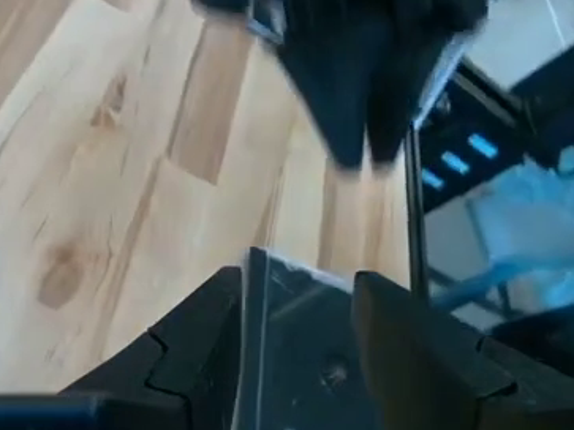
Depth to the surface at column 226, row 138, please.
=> Around 37.8 centimeters
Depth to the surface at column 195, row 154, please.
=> Around 34.9 centimeters
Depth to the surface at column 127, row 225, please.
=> Around 29.0 centimeters
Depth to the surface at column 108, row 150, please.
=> Around 30.6 centimeters
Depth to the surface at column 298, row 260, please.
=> Around 36.5 centimeters
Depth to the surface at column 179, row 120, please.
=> Around 35.5 centimeters
